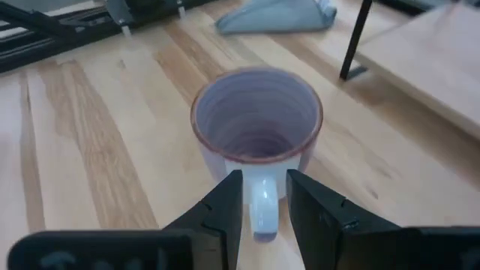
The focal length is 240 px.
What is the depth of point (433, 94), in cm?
23.7
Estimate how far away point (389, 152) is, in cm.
25.2
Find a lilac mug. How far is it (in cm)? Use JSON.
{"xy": [257, 113], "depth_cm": 20.4}
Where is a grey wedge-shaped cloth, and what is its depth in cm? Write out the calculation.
Position in the image: (264, 16)
Opposite edges: (221, 17), (335, 13)
Size in pixels = sqrt((335 - 221)**2 + (17 - 13)**2) = 114 px
Actual size ~ 18.7 cm
Distance = focal length * actual size / size in pixels = 240 * 18.7 / 114 = 39.4 cm
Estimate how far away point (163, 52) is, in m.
0.385
